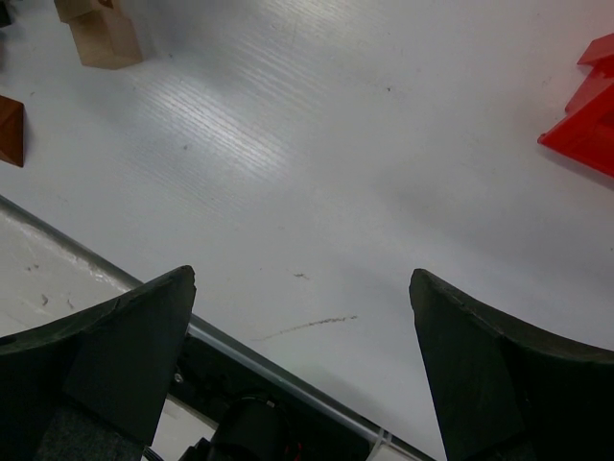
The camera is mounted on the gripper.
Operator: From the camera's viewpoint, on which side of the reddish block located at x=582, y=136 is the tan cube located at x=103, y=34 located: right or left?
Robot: left
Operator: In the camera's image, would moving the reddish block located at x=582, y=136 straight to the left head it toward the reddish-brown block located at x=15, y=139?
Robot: yes
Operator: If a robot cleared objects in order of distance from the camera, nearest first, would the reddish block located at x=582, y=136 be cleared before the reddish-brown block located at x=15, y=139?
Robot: yes
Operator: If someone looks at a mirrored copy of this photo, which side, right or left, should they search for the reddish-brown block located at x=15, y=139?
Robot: right
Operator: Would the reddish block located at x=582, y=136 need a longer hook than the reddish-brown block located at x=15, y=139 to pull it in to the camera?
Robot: no
